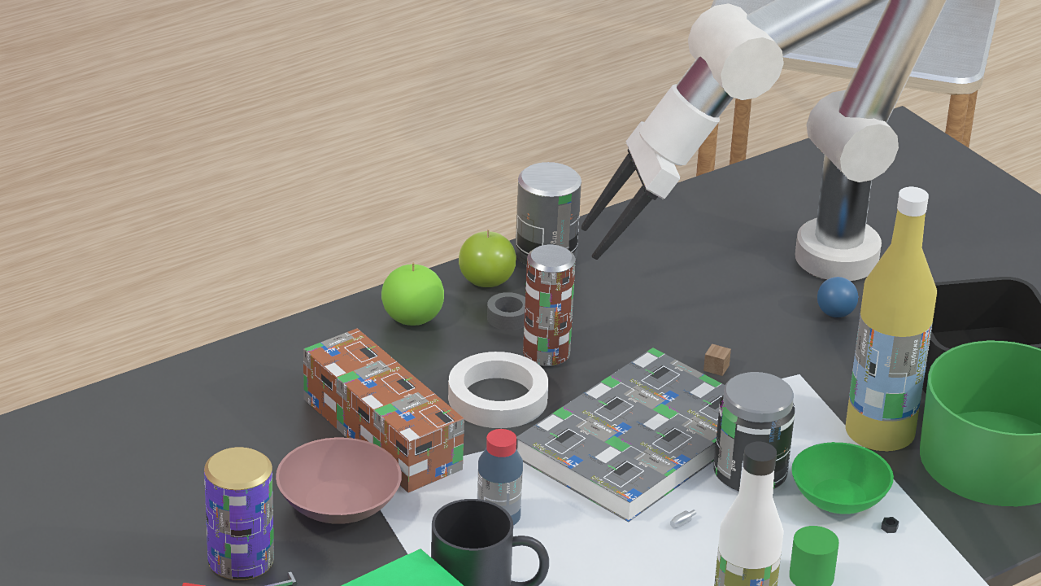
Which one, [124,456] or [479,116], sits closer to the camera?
[124,456]

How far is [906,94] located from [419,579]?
256.4cm

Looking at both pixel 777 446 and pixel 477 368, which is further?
pixel 477 368

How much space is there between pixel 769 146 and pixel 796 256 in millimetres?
1571

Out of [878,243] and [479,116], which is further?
[479,116]

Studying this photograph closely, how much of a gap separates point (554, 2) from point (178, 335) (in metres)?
1.321

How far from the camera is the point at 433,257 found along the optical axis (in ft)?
14.065

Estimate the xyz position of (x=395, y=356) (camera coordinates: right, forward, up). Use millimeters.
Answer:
(-140, 2892, -72)

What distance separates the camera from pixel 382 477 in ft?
8.798

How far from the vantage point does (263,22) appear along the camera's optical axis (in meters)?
4.947

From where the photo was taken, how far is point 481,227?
4.369 metres

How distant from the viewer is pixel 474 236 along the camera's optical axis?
9.832 ft

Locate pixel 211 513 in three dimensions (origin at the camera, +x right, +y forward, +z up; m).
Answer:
(-0.302, 2.527, -0.215)

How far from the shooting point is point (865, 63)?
2942 millimetres

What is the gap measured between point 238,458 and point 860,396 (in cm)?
68.0

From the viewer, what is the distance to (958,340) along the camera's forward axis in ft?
9.691

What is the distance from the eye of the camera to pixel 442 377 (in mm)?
2863
